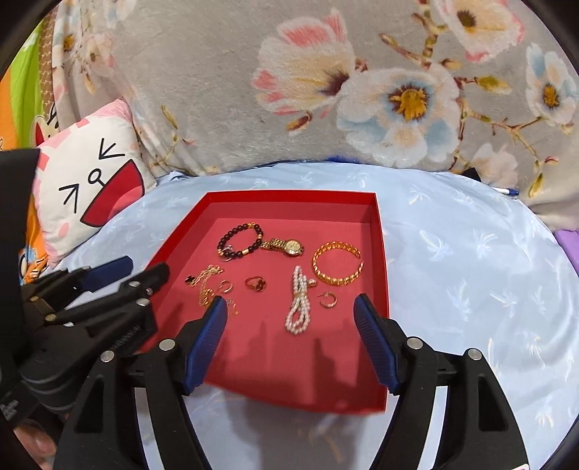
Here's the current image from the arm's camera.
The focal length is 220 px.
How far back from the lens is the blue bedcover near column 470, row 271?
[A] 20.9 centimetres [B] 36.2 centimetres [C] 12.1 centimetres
A

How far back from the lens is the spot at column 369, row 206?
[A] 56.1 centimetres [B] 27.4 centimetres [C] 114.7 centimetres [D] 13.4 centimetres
B

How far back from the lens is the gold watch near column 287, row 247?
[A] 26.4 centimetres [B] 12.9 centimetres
A

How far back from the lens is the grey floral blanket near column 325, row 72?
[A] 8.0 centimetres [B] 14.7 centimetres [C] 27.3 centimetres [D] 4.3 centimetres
C

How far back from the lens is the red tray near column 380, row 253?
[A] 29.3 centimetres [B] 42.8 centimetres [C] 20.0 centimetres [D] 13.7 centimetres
C

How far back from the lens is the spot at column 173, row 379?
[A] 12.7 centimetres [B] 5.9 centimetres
B

